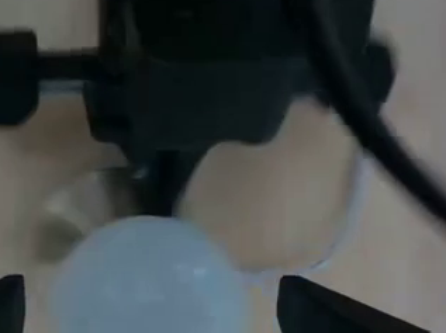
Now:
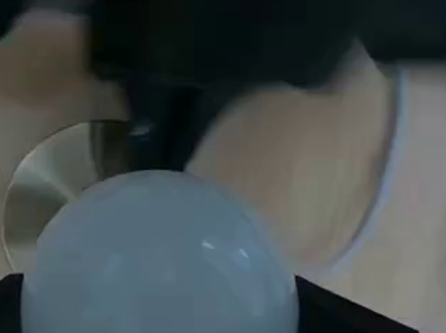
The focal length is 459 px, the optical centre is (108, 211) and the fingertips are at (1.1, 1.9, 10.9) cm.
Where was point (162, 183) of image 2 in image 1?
[150, 228]
